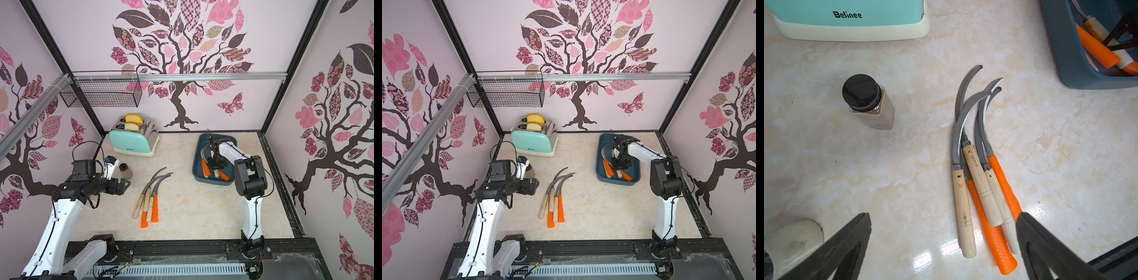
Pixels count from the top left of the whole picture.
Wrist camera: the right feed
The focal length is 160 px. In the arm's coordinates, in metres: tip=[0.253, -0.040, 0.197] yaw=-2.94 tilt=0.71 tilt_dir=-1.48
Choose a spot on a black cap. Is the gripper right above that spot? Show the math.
Black cap: at (868, 102)
Going straight down, the gripper lands at: (931, 191)
Error right in the picture ≈ -0.080 m
Error up in the picture ≈ 0.106 m
Picture right, in the arm's axes = (cos(yaw), sin(yaw)) = (cos(-2.94), sin(-2.94)) = (-0.980, -0.200)
Picture up, in the arm's axes = (-sin(yaw), cos(yaw)) = (0.200, -0.980)
Move = error right · picture right + error up · picture up = -0.080 · (-0.980, -0.200) + 0.106 · (0.200, -0.980) = (0.100, -0.088) m
Goal = tip + move = (0.253, -0.040) + (0.100, -0.088) = (0.353, -0.128) m
Distance to move = √(0.100² + (-0.088)²) = 0.133 m
Lined up (within 0.02 m)? 0.133 ≥ 0.02, so no
